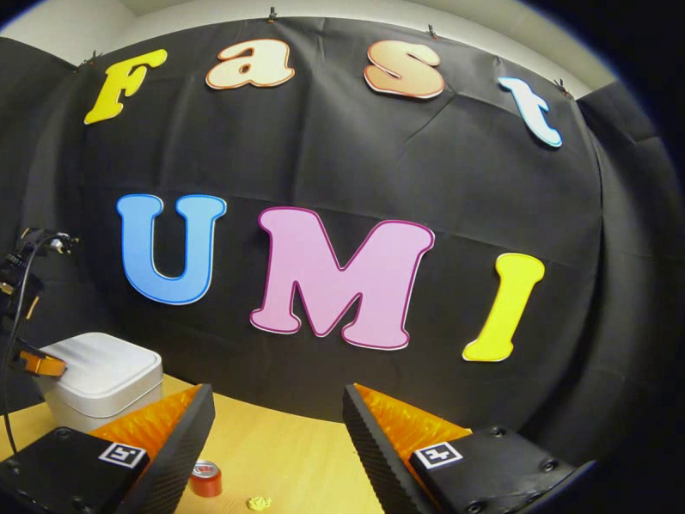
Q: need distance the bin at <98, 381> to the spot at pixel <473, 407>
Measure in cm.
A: About 84.8 cm.
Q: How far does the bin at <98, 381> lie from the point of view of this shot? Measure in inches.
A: 8.7 in, roughly.
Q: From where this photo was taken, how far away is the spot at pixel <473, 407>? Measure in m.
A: Somewhere near 0.588 m.
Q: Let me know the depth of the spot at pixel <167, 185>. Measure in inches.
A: It's about 21.1 in away.
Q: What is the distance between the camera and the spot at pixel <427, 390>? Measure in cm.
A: I'd say 58.5 cm.
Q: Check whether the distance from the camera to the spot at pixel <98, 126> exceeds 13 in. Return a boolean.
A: true
